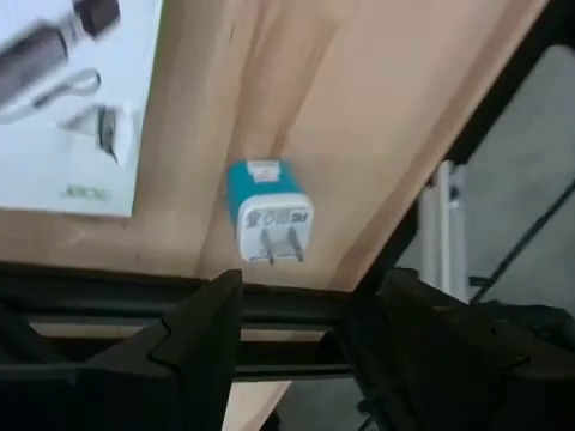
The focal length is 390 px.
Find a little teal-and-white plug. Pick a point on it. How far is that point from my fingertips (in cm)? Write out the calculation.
Where the fingertips would meet: pixel (316, 287), depth ≈ 11.0 cm
Little teal-and-white plug: pixel (271, 224), depth ≈ 16.9 cm
Ahead = object depth - fingertip depth = 16.9 - 11.0 = 5.9 cm
Right of the fingertips ≈ -1.4 cm
Down from the fingertips ≈ -1.7 cm
Straight-line distance = √(ahead² + right² + down²) = √(5.9² + (-1.4)² + (-1.7)²) = 6.3 cm
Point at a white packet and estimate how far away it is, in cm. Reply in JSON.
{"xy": [25, 108], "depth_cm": 13.5}
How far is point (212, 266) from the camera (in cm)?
22.4
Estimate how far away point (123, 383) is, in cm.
4.1
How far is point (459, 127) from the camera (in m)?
0.216
